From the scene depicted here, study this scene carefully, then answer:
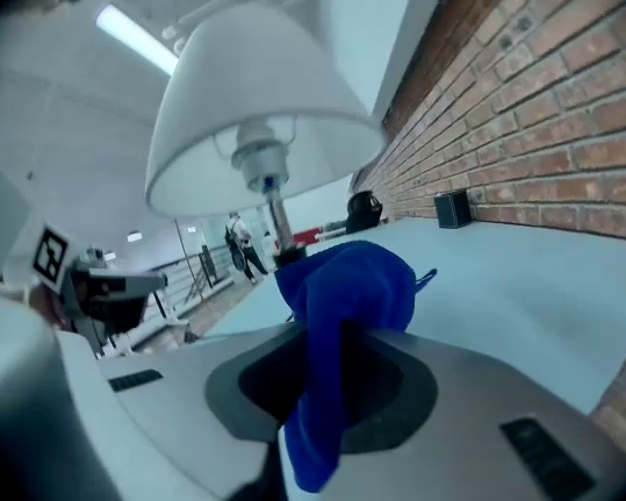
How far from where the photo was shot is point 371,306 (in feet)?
0.33

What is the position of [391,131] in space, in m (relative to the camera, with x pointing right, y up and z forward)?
(0.515, 0.779, 0.941)

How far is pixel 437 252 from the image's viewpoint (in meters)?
0.37

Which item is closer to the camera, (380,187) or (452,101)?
(452,101)

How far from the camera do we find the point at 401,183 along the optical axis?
109.8 cm

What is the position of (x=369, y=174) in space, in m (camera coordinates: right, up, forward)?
(0.698, 0.931, 1.975)

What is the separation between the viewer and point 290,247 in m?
0.17

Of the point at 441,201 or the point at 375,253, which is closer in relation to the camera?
the point at 375,253

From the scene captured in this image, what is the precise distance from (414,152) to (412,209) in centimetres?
39.3

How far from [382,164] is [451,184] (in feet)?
3.08

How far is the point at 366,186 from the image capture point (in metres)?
2.45

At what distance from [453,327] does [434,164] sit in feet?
2.54

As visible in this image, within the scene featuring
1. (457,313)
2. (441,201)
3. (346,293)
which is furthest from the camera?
(441,201)

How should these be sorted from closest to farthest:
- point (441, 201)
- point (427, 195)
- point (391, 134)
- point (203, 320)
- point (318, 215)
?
1. point (441, 201)
2. point (427, 195)
3. point (391, 134)
4. point (203, 320)
5. point (318, 215)

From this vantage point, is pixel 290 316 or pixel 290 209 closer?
pixel 290 316

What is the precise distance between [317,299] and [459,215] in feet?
2.05

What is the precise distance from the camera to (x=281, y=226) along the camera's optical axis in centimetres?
16.5

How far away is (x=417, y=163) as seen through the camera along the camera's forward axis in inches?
30.80

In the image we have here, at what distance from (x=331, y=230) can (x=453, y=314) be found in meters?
1.81

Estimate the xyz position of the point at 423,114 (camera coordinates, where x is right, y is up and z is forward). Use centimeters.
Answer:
(47.9, 59.3, 55.4)

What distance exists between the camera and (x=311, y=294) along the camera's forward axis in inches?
3.94

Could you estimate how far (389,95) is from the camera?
0.65 meters

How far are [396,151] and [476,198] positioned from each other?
736 millimetres
